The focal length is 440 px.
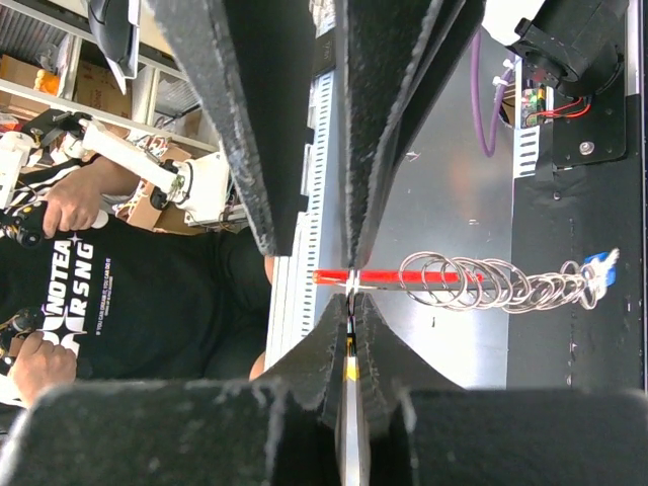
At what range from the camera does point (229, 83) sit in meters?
0.086

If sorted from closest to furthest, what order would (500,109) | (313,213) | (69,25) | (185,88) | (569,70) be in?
(569,70)
(500,109)
(313,213)
(69,25)
(185,88)

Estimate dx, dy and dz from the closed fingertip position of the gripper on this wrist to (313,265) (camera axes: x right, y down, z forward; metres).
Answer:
(-0.027, 0.019, 0.587)

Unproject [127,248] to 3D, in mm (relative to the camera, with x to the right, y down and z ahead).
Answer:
(-439, 13, 1013)

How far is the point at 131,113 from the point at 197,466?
2.803 metres

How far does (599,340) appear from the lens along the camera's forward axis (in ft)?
1.301

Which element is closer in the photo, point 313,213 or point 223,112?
point 223,112

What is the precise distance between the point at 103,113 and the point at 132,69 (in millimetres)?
1998

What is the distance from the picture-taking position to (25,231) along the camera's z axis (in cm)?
92.5

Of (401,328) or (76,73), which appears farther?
(76,73)

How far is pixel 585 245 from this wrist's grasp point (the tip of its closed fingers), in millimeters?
369

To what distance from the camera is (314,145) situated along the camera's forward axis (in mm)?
778

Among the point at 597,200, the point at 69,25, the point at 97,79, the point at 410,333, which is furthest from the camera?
the point at 97,79

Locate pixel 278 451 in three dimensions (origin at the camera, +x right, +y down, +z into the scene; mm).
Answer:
(-4, 17, 35)

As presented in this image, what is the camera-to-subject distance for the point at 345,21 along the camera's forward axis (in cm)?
7.5

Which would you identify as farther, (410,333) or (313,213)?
(313,213)

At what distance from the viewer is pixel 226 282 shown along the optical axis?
105.6 centimetres

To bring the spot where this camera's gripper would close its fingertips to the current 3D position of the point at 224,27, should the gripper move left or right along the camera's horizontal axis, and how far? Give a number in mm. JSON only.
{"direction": "left", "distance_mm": 28}

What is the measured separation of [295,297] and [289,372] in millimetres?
684

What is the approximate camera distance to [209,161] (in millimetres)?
942

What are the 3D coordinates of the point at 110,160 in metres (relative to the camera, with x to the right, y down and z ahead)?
(-0.445, -0.173, 0.951)

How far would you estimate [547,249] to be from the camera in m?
0.446

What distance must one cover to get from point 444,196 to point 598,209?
0.608 ft

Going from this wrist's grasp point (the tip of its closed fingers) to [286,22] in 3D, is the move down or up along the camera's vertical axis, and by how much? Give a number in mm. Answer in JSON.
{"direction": "up", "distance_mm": 72}

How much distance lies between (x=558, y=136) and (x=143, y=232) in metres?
0.919

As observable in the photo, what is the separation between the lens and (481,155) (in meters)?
0.522

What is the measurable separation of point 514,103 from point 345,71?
1.606 ft
